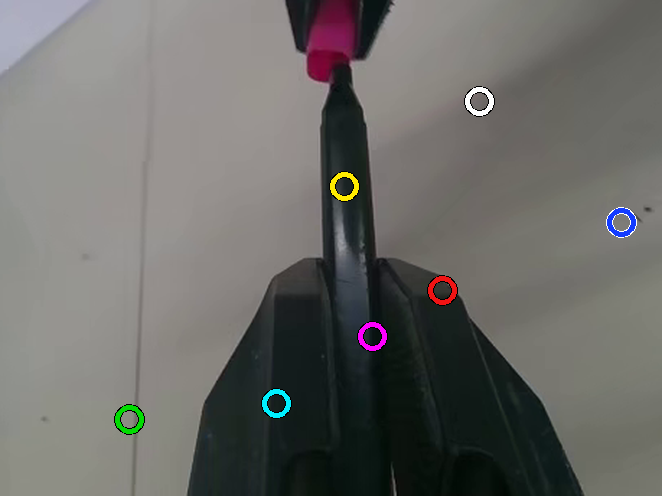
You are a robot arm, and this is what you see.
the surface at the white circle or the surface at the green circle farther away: surface at the green circle
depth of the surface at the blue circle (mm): 178
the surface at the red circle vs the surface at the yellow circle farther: surface at the yellow circle
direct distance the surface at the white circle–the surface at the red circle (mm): 164
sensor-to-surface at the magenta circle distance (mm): 84
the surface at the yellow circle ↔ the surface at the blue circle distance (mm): 116
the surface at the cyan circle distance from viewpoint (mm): 63
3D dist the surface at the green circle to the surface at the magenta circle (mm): 212
